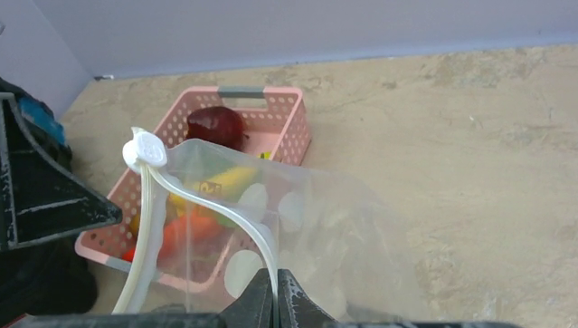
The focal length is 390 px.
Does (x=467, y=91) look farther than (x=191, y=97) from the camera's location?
No

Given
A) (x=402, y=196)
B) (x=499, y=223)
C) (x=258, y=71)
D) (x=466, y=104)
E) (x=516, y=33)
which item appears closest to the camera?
(x=499, y=223)

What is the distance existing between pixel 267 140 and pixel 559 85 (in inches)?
15.70

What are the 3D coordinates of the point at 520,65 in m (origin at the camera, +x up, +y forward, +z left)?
(0.137, 0.558, -0.324)

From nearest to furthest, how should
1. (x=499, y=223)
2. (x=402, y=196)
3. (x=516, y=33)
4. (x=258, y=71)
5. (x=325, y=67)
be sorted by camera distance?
(x=499, y=223)
(x=402, y=196)
(x=516, y=33)
(x=325, y=67)
(x=258, y=71)

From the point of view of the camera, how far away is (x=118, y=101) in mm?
823

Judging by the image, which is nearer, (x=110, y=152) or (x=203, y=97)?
(x=203, y=97)

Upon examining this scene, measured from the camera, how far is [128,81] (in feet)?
2.845

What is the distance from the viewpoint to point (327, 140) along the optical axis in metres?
0.572

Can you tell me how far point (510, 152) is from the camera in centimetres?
47.2

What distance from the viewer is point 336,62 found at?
0.684 meters

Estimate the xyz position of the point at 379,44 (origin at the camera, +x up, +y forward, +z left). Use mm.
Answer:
(198, 664, -150)

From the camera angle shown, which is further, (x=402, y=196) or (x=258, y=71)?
(x=258, y=71)

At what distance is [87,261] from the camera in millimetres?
546

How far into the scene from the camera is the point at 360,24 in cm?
64.7

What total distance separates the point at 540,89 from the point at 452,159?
0.521ft

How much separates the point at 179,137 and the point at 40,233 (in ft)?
1.169

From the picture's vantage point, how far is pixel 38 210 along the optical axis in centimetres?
26.8

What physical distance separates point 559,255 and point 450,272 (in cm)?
10.3

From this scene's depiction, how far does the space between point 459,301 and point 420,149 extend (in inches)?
7.96

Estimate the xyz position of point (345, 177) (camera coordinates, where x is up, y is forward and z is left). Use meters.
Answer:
(-0.017, 0.520, -0.074)

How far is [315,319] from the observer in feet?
0.291

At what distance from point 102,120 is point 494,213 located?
0.722 m
